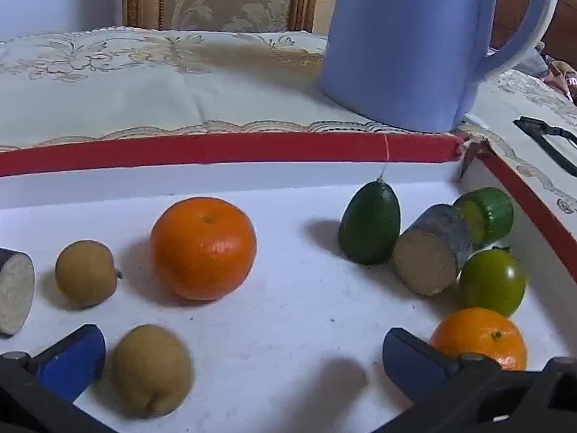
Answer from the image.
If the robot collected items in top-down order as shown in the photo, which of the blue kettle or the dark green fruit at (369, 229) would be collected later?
the dark green fruit
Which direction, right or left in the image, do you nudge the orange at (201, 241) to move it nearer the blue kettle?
right
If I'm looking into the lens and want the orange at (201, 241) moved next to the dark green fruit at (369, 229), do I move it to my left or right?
left
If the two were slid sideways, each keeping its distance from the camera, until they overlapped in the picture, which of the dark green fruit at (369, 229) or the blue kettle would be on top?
the dark green fruit
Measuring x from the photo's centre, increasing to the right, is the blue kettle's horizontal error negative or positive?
positive
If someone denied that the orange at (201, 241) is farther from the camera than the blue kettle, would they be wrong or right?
right
